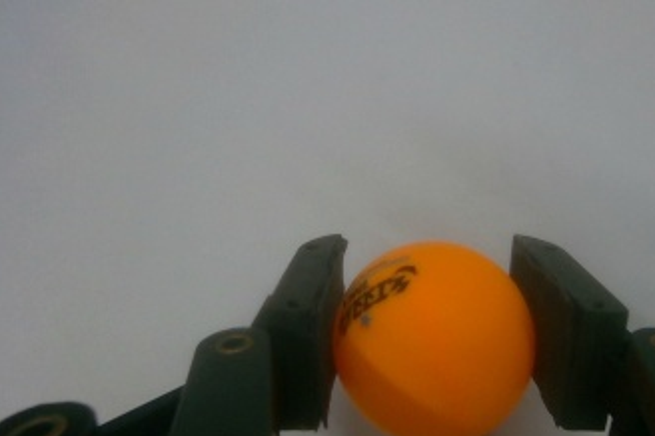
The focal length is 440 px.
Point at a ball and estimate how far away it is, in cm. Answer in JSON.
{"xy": [434, 339], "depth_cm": 6.7}
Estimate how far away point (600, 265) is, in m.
0.136
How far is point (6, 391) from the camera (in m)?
0.122
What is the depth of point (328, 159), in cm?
16.3
